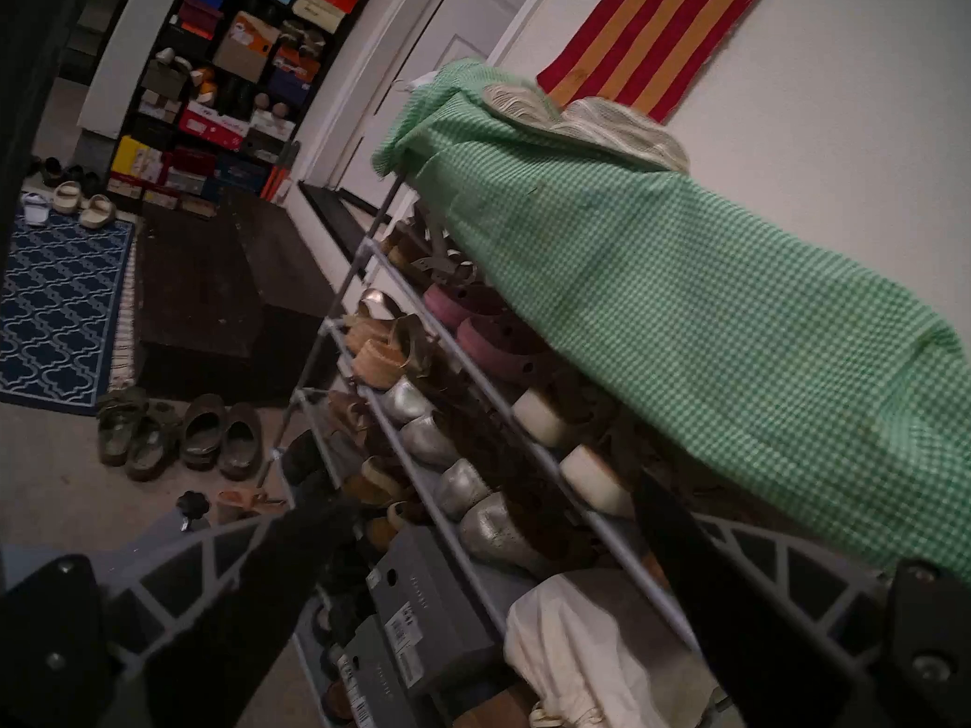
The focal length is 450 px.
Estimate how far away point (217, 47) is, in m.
1.568
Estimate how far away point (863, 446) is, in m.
0.258
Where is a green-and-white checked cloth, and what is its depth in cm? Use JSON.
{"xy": [799, 374], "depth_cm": 29.9}
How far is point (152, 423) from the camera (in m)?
0.983
